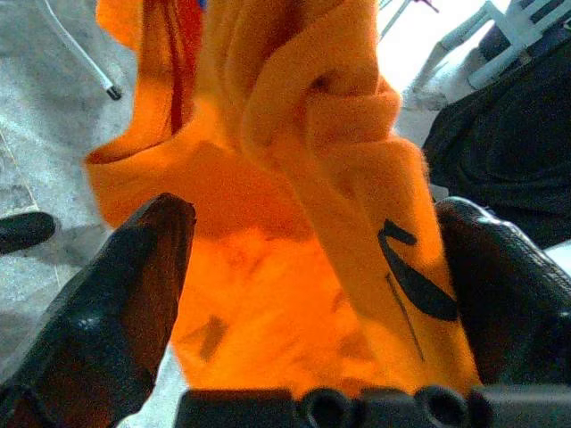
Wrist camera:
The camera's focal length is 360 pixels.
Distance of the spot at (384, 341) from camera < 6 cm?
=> Nope
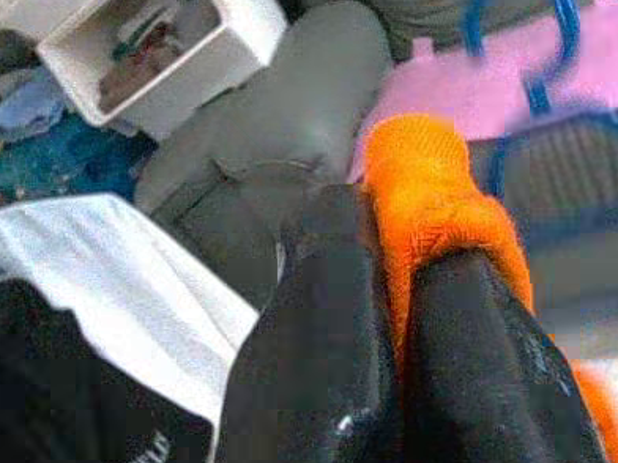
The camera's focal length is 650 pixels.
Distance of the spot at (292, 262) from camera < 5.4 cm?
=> Nope
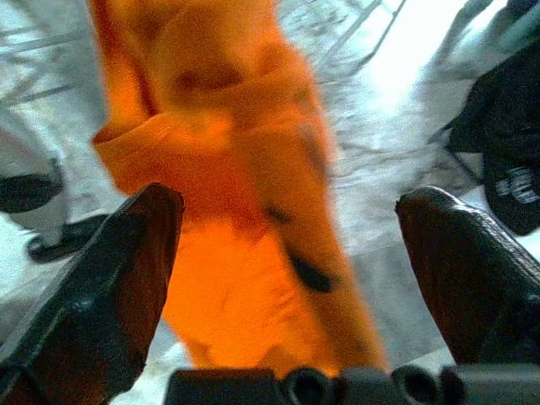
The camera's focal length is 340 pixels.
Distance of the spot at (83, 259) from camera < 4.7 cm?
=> Nope
